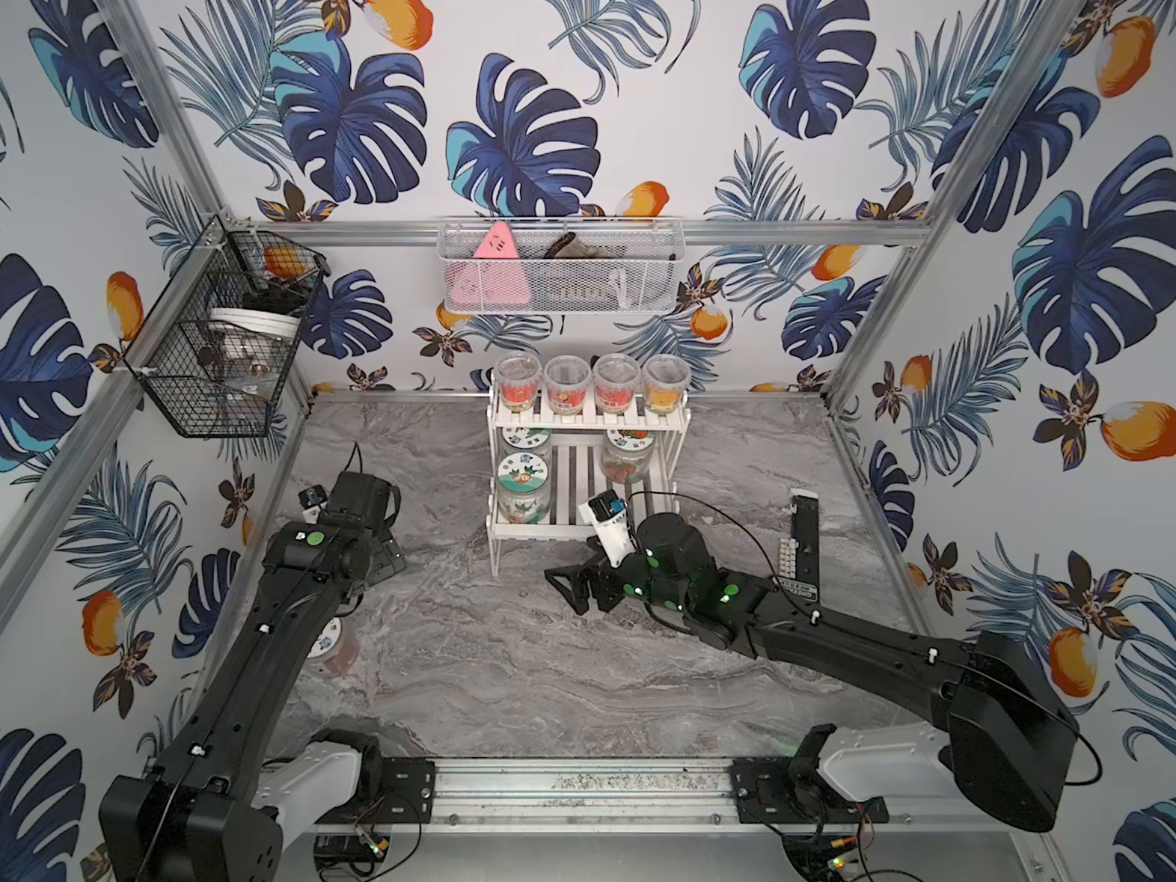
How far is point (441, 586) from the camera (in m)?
0.953
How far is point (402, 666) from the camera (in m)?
0.873
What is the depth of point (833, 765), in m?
0.630
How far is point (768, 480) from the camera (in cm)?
110.8
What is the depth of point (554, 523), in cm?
88.4
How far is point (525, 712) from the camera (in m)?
0.832
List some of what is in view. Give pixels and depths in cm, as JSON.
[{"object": "clear seed container", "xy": [567, 378], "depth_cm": 79.2}, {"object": "green lid seed jar", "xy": [515, 439], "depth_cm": 88.0}, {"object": "clear seed container", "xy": [517, 374], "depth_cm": 79.6}]
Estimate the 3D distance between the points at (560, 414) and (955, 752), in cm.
57.0
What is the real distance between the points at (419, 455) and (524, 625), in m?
0.421
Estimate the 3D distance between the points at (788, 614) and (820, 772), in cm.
23.1
